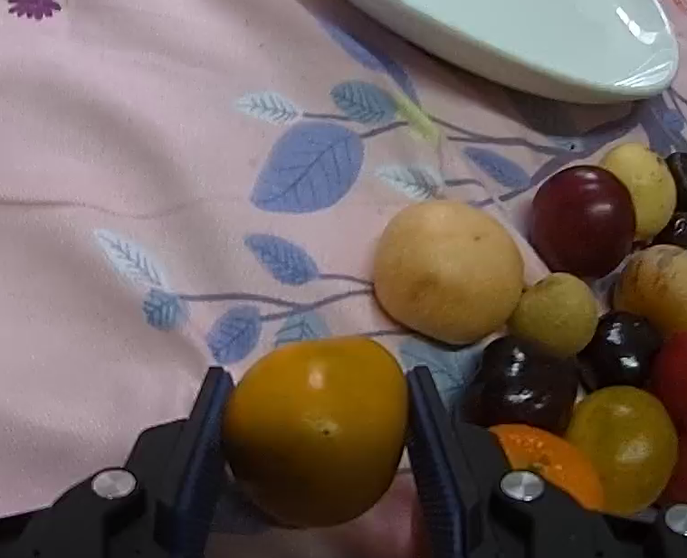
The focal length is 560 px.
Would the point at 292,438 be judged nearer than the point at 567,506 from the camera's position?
No

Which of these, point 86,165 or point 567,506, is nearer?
point 567,506

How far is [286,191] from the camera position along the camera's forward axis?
0.176 m

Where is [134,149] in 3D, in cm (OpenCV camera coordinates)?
(-6.7, -4.1, 16.6)

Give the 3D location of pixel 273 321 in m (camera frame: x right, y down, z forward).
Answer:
(-0.019, 0.012, 0.154)

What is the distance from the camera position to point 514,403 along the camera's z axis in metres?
0.139

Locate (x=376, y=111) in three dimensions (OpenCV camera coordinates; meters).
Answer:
(0.013, -0.063, 0.202)

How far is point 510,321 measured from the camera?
6.56 inches

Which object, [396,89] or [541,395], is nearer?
[541,395]

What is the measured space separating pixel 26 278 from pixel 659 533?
0.156m

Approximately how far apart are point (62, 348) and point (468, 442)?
0.102 meters

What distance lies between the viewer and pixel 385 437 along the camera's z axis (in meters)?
0.105

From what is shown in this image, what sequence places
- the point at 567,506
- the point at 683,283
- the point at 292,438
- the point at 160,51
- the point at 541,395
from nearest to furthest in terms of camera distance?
the point at 567,506 → the point at 292,438 → the point at 541,395 → the point at 683,283 → the point at 160,51

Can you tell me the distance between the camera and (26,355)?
12.7 centimetres

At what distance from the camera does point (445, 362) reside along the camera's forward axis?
16.3 cm

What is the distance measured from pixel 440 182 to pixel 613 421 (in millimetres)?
99

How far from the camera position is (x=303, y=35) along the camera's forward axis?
0.688 ft

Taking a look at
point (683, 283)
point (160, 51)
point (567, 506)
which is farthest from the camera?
point (160, 51)

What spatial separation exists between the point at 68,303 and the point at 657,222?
20.8 cm

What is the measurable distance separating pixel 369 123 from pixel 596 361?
116 mm

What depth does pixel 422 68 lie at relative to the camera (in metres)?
0.224

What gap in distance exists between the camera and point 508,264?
0.516ft

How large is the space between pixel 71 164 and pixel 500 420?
14.7 centimetres
